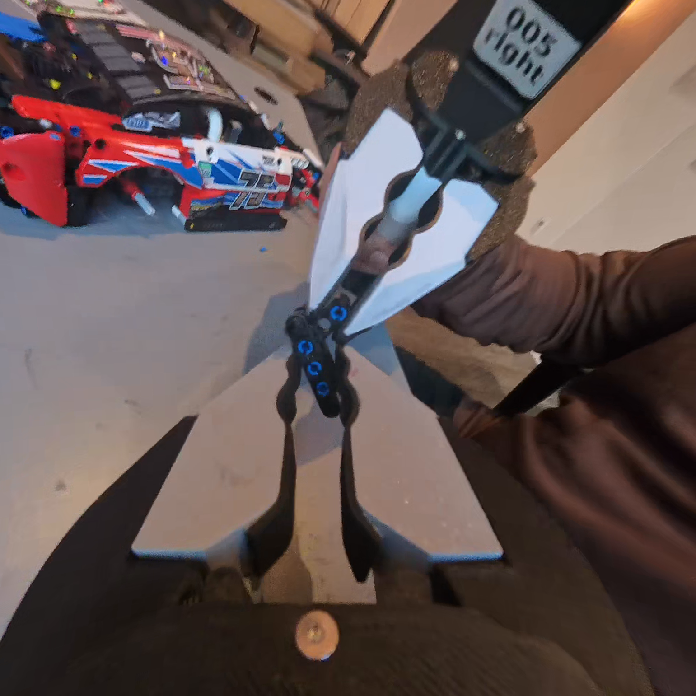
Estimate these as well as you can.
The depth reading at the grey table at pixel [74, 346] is 15.6 centimeters.
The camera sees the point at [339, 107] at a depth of 111.5 centimeters.
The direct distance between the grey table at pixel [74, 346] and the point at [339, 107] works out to 118.0 centimeters.
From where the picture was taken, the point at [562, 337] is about 39.3 centimeters away.
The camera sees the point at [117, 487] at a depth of 7.0 centimeters.
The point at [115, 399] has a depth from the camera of 15.1 centimeters.
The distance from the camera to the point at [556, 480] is 28.9 centimeters.
